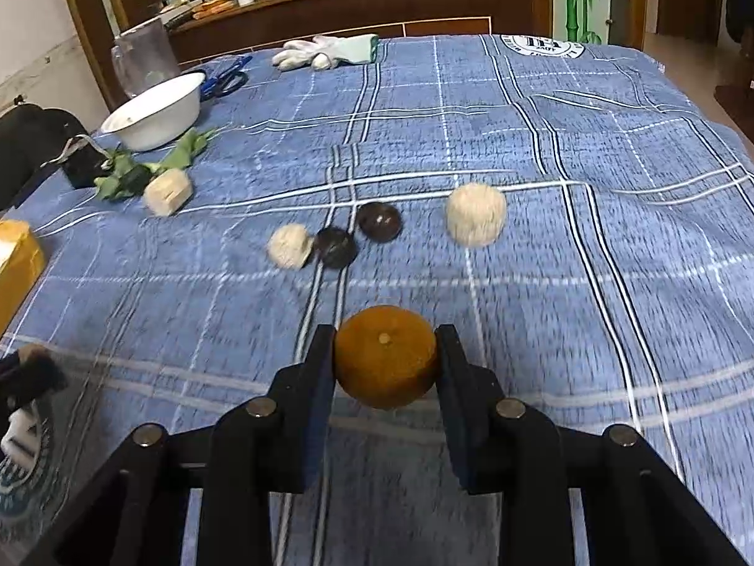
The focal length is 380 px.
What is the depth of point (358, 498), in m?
0.126
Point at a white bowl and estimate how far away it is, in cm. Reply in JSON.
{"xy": [162, 113], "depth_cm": 36.0}
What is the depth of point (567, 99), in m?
0.325
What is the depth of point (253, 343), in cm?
18.9
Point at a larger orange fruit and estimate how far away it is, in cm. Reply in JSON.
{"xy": [385, 348], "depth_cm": 10.2}
